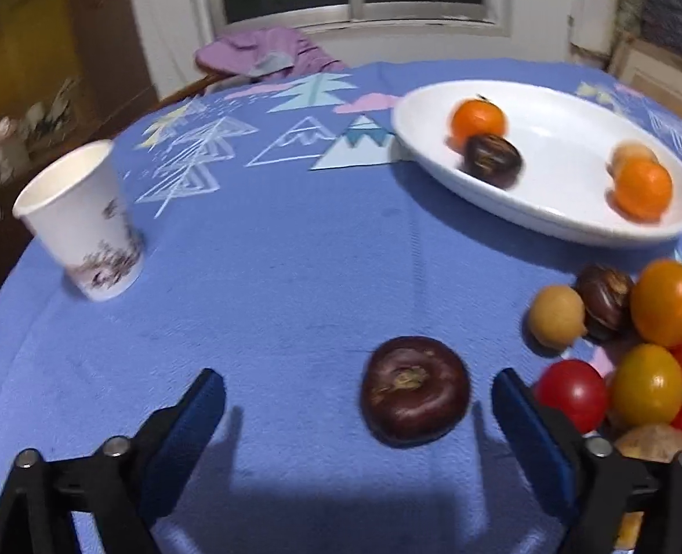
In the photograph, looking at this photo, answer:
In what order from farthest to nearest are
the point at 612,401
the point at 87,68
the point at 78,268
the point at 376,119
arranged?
the point at 87,68 > the point at 376,119 > the point at 78,268 > the point at 612,401

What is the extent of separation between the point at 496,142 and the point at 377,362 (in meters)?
0.170

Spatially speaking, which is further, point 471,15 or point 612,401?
point 471,15

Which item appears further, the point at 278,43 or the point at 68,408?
the point at 278,43

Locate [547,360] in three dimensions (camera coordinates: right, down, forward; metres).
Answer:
(0.092, 0.038, 0.138)

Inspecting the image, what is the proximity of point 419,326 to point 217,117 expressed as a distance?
1.210 feet

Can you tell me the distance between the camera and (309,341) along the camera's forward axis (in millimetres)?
162

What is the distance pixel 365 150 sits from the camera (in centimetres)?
28.1

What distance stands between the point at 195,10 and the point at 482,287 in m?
1.378

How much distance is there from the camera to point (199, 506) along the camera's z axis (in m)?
0.111

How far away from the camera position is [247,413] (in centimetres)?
13.9

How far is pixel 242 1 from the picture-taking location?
1045 mm

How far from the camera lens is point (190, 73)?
1.107 meters

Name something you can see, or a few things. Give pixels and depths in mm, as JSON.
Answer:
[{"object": "dark purple fruit", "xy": [414, 387], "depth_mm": 118}]

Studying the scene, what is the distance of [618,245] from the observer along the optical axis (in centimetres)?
15.2

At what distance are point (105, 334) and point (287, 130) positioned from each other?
251 millimetres

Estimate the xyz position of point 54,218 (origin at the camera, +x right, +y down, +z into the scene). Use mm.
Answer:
(-157, -32, 147)

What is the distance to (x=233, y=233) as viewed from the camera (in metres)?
0.226
